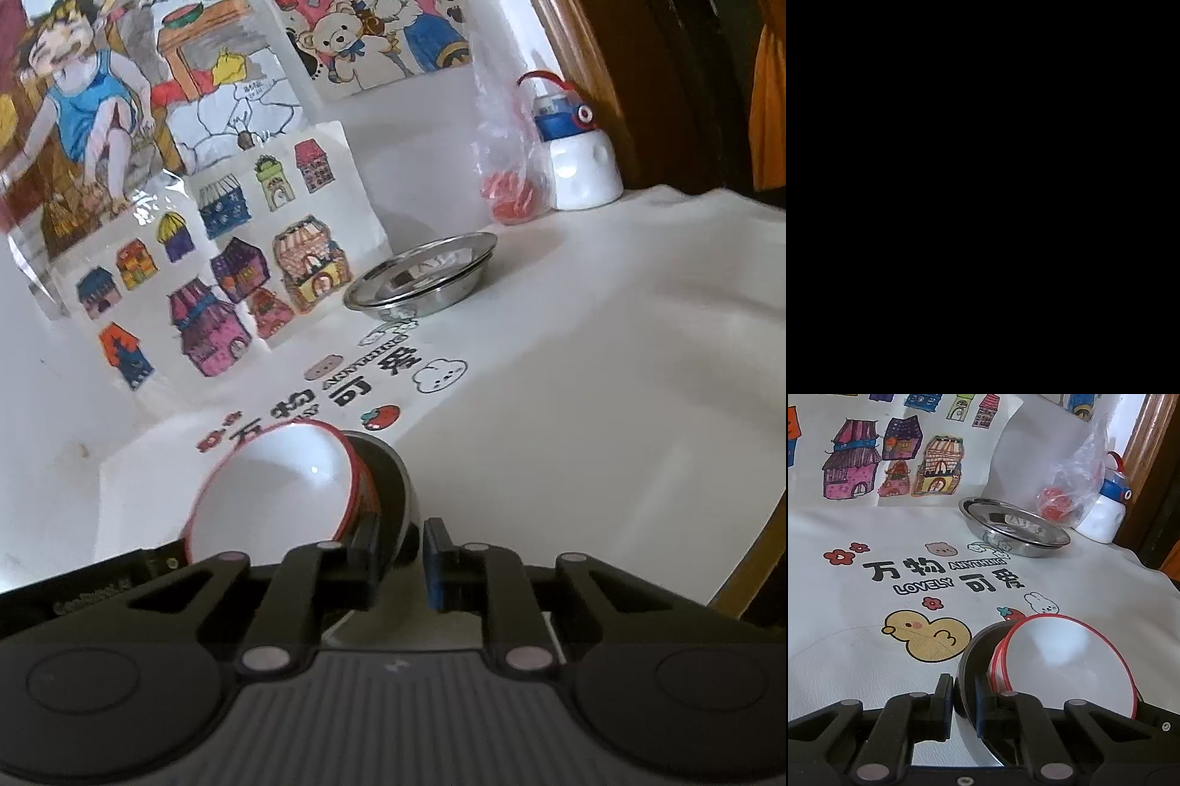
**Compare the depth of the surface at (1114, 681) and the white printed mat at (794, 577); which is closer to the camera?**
surface at (1114, 681)

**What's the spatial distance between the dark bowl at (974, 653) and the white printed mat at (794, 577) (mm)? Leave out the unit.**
183

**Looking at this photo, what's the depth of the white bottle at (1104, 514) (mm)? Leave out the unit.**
602

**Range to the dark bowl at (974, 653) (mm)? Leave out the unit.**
161

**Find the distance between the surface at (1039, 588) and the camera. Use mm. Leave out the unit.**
374

